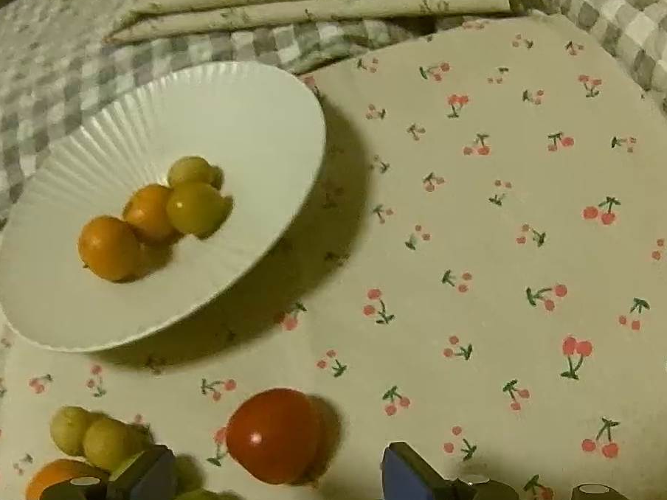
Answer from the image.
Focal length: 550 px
> Explaining to a person looking back at the camera: is the red tomato at (272, 433) on their left or right relative to the yellow-green fruit at (108, 444)?
Left
> Were the yellow-green fruit at (108, 444) exchanged with an item placed at the very middle of the picture, in which direction, left or right, would the item be carried?
Left
> Rotating the image by a half turn, which half holds the cherry-print cloth at (510, 281), right or left?
Left
